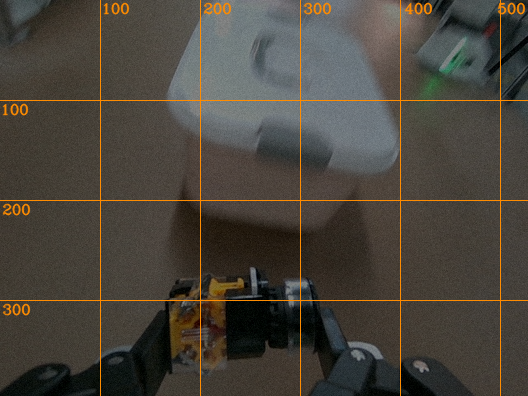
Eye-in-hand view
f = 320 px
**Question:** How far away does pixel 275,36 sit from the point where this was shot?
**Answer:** ~0.429 m

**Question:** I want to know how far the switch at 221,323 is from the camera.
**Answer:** ~0.139 m

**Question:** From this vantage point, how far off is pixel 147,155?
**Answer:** ~0.440 m

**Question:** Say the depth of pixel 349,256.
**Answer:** ~0.411 m

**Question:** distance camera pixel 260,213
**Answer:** ~0.380 m

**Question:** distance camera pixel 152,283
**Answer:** ~0.324 m

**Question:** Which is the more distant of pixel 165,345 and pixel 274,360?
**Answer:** pixel 274,360

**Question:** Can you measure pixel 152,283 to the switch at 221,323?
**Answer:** ~0.211 m

